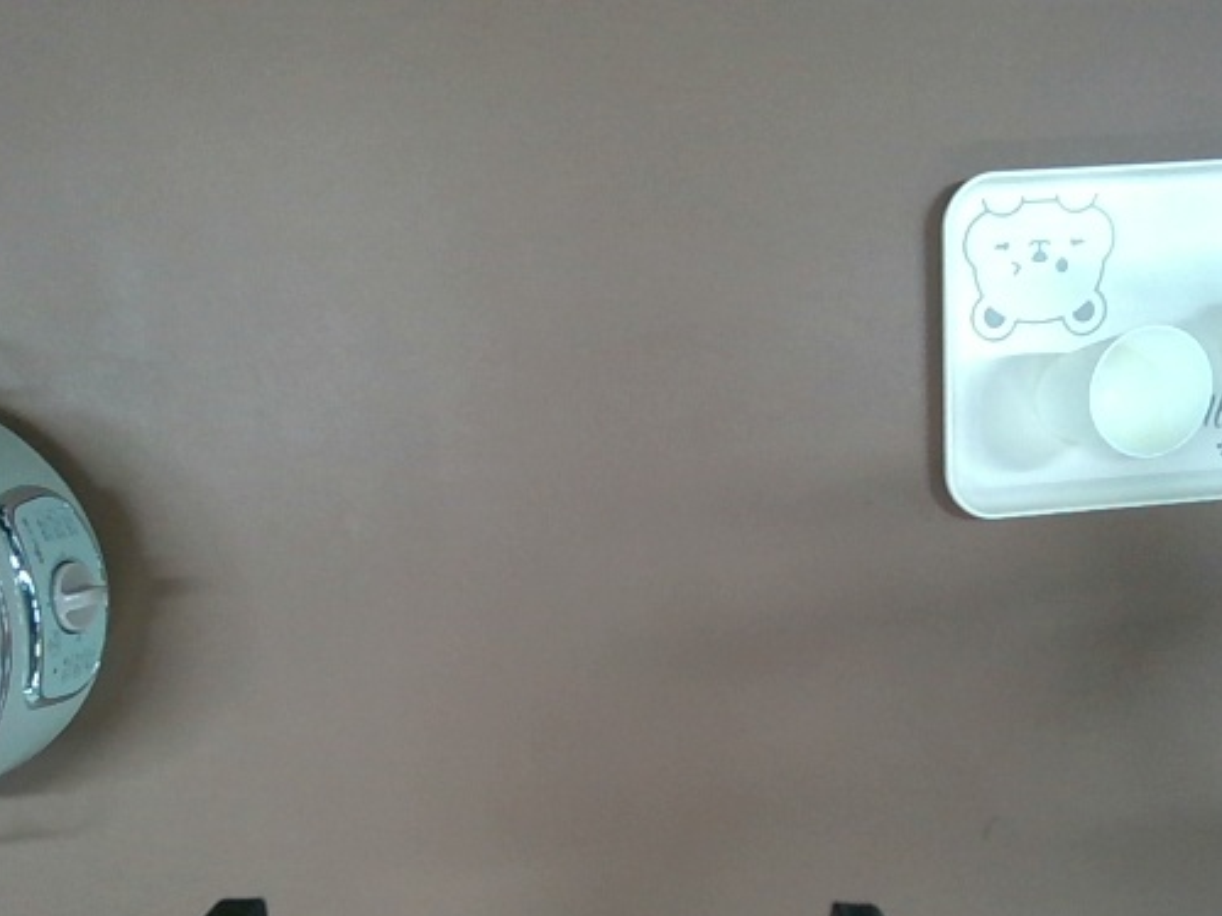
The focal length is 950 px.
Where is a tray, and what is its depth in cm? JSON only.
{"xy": [1179, 243], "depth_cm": 62.4}
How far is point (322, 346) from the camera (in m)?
0.593
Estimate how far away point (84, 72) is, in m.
0.554
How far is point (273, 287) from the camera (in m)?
0.584
